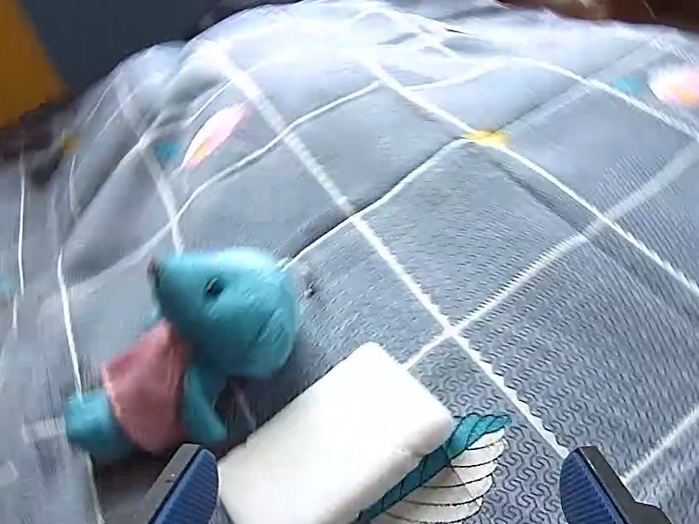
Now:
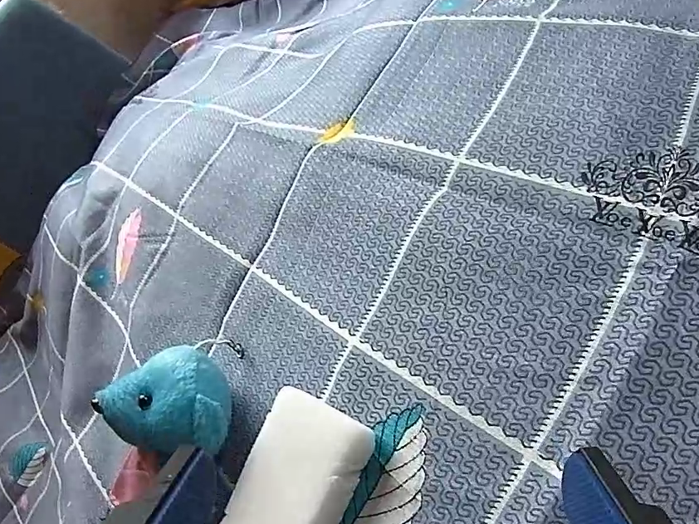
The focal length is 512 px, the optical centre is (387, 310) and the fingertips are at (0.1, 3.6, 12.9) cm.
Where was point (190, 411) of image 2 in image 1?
[262, 322]
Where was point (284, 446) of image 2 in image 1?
[352, 398]
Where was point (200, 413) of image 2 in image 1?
[273, 329]
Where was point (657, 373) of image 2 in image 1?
out of view
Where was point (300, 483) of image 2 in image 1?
[357, 441]
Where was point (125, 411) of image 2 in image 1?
[187, 291]
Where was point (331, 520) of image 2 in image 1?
[376, 492]
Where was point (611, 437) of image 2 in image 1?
[679, 506]
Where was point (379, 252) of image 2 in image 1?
[504, 262]
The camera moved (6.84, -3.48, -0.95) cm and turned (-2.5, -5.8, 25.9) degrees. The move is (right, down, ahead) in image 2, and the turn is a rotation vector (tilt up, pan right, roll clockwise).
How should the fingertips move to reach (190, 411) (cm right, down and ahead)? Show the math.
Same point in image 1: (262, 322)
Lens distortion: too large to triangulate
Estimated depth ≈ 23.3 cm
Right of the camera ≈ -9.6 cm
Down from the camera ≈ 4.9 cm
Offset = (right, down, depth) - fingertips = (-9.6, 4.9, 23.3) - (0.1, 3.6, 12.9) = (-9.7, 1.3, 10.4) cm
Between the fingers? no
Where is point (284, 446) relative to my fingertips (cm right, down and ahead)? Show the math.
Same point in image 1: (352, 398)
Lens distortion: small
Corrected for the turn = (352, 398) rotated by (2.5, 5.8, -25.9) degrees = (439, 371)
Shift in x = 439 - 284 = 155 px
Pixels from centre = 439 - 387 = 52 px
Depth = (focal length × move right - pixels from centre × move ahead) / shift = (512 × 6.84 - 52 × (-0.95)) / 155 = (3502.08 - (-49.4)) / 155 = 3551.48 / 155 = 22.9 cm
Right of the camera ≈ -4.8 cm
Down from the camera ≈ 6.3 cm
Offset = (right, down, depth) - fingertips = (-4.8, 6.3, 22.9) - (0.1, 3.6, 12.9) = (-4.9, 2.7, 10.0) cm
Between the fingers? no
